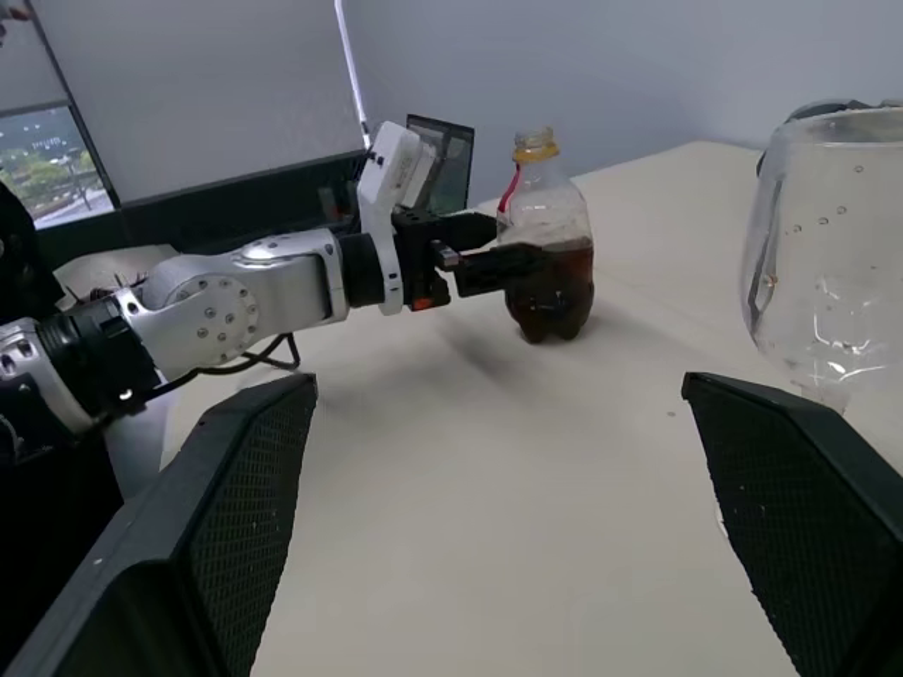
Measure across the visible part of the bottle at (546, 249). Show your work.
Real size: about 14.6 cm
Endpoints: (533, 133), (557, 335)
Apparent size = sqrt((557 - 533)^2 + (335 - 133)^2) = 203 px
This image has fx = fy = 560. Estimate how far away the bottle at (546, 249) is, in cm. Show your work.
Depth = focal length * real size / apparent size = 560 * 14.6 / 203 = 40.3 cm
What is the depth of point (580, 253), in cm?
39.7
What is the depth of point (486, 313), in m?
0.47
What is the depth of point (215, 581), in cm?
6.3
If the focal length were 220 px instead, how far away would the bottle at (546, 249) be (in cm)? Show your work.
Depth = focal length * real size / apparent size = 220 * 14.6 / 203 = 15.8 cm
